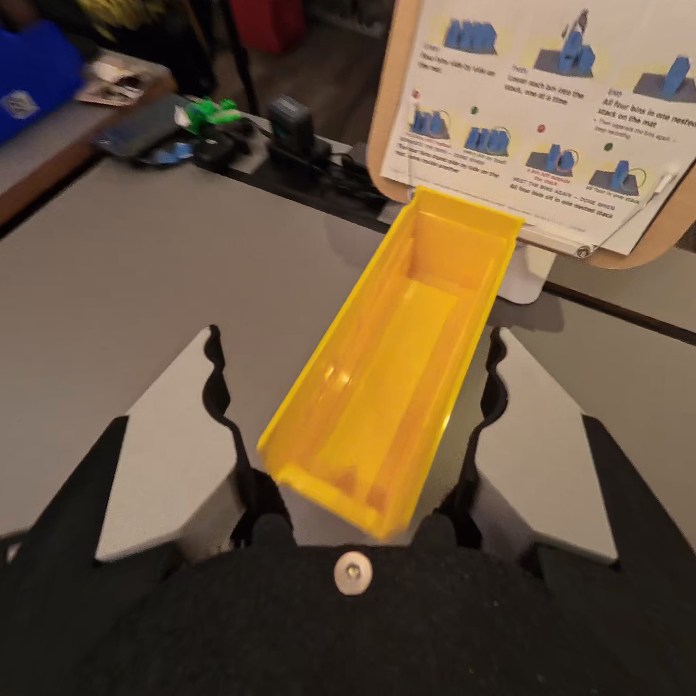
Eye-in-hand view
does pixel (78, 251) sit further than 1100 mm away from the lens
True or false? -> false
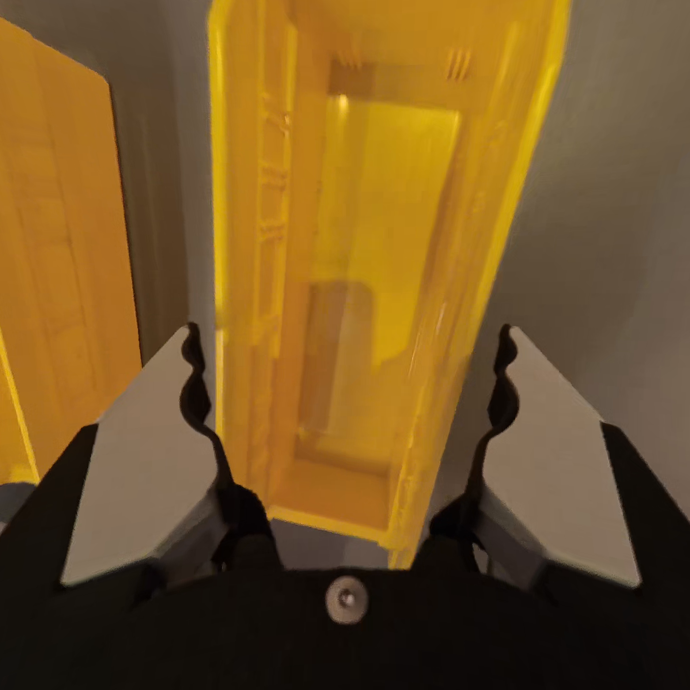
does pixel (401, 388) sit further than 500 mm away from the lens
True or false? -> false
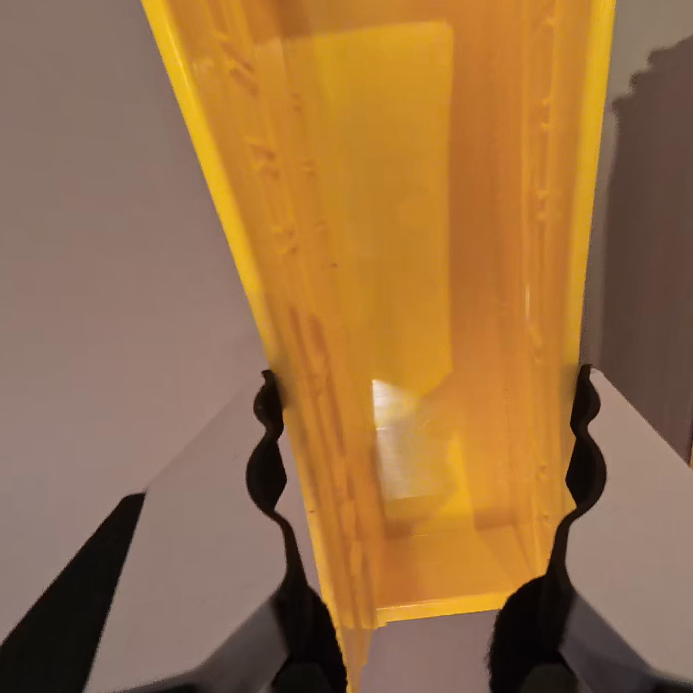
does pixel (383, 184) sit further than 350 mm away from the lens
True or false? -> false
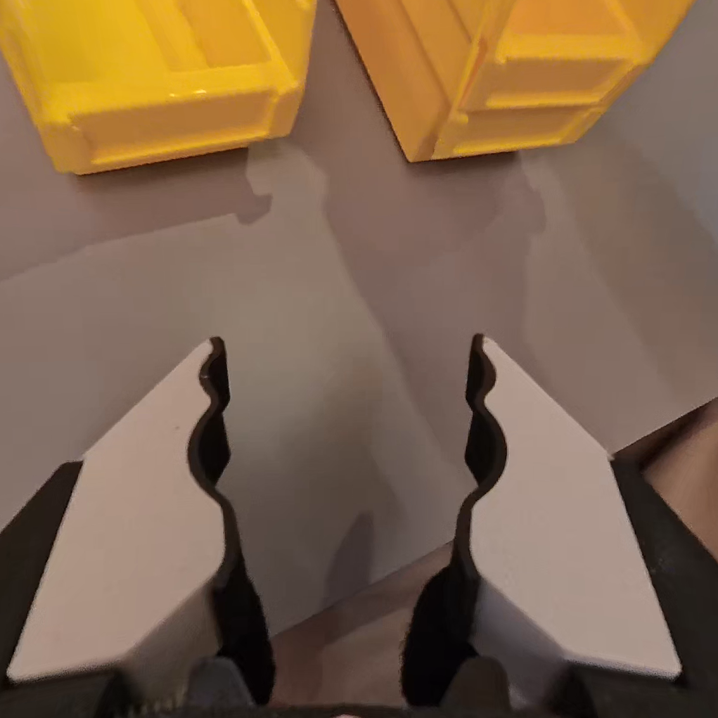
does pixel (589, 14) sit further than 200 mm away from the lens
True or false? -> true
